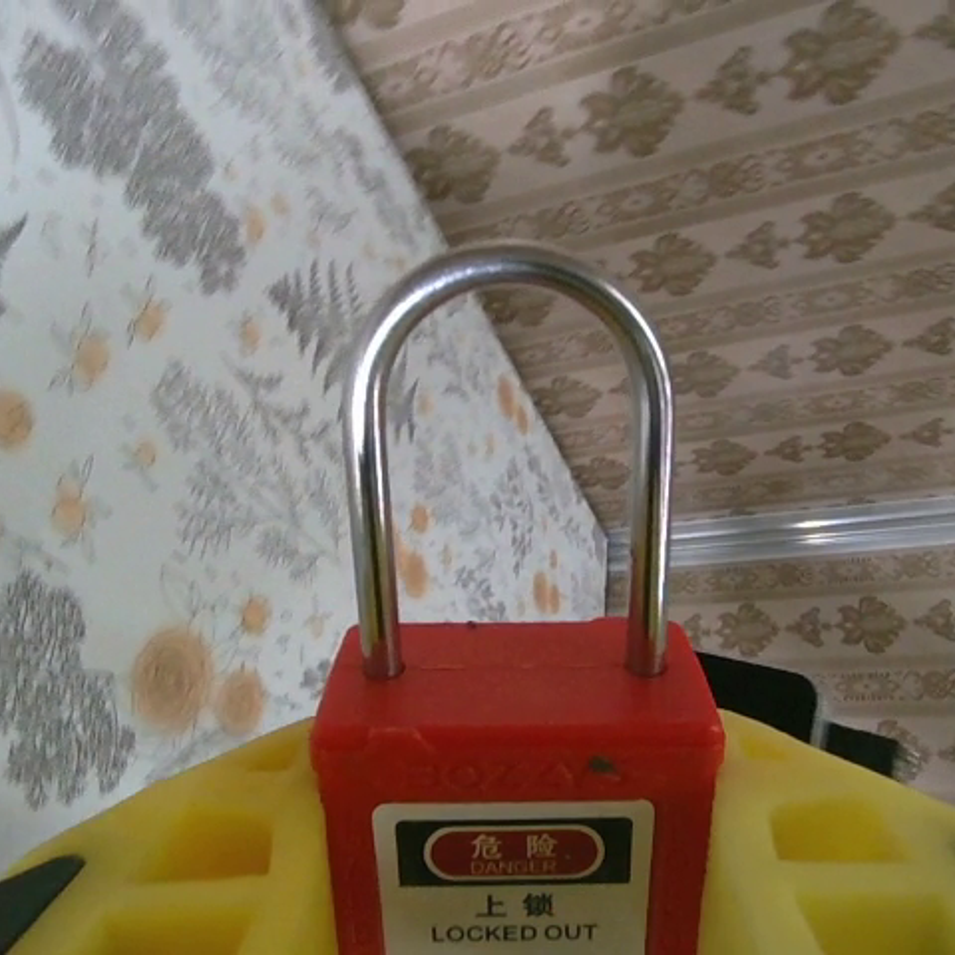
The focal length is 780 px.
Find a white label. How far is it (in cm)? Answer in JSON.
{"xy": [534, 850], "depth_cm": 7.3}
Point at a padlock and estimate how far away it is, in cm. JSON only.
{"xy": [516, 774], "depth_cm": 7.2}
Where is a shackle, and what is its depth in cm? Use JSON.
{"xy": [454, 273], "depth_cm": 7.2}
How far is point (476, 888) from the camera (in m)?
0.062
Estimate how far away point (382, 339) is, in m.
0.074
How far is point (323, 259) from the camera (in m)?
0.441
